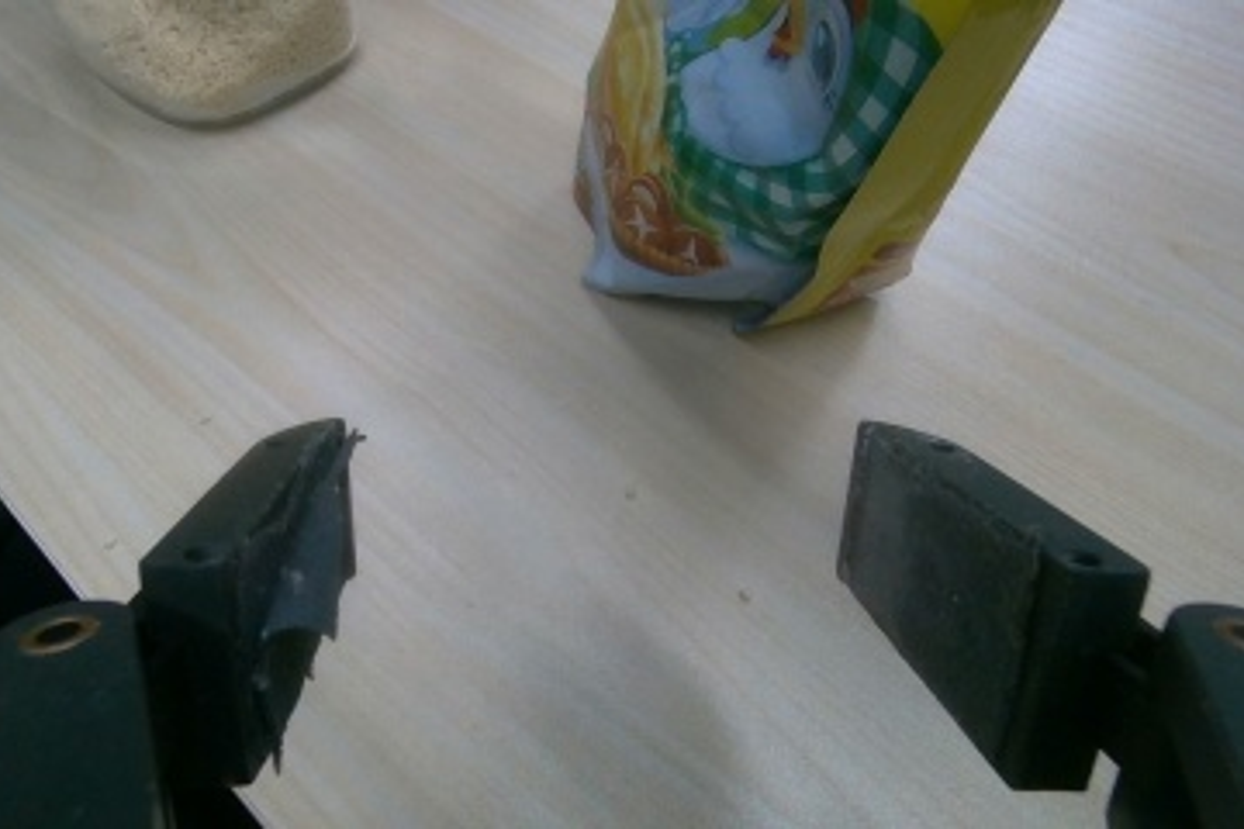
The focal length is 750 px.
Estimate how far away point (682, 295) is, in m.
0.170
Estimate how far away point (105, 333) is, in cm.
17.4
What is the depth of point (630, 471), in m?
0.159
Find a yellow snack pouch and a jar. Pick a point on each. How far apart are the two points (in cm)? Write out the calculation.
Yellow snack pouch: at (789, 112), depth ≈ 12.6 cm
Jar: at (202, 60), depth ≈ 20.6 cm
Gap in the image plane ≈ 14.2 cm
Depth gap = 20.6 - 12.6 = 8.0 cm
Total distance = sqrt(gap in the image plane^2 + depth gap^2) = sqrt(14.2^2 + 8.0^2) = 16.3 cm
